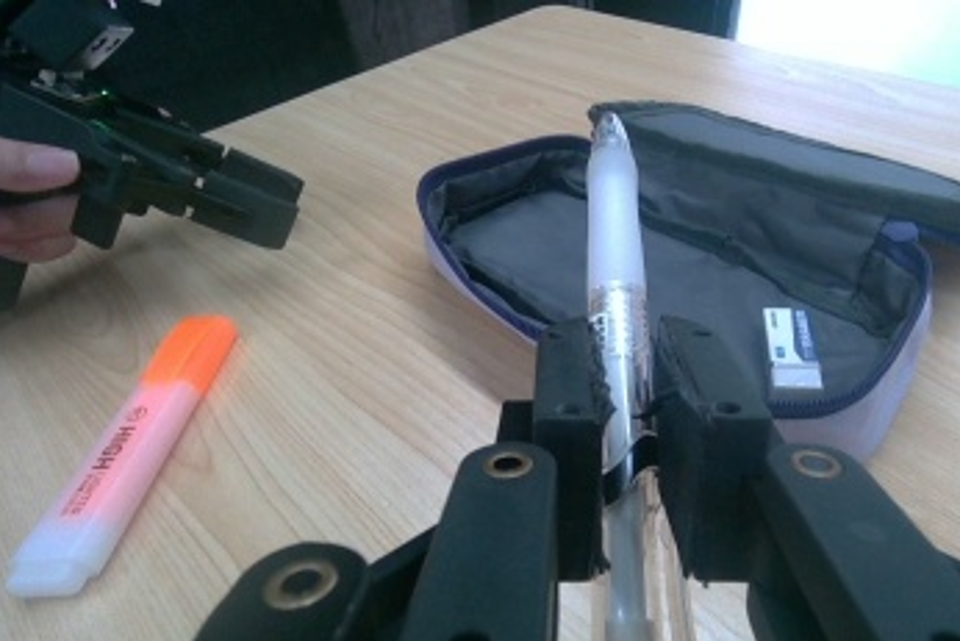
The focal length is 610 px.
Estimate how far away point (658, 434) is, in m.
0.091
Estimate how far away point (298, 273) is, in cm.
30.9
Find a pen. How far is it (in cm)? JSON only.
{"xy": [65, 550], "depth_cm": 18.7}
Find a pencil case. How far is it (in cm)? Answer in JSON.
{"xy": [789, 220], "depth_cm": 27.4}
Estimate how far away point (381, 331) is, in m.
0.273
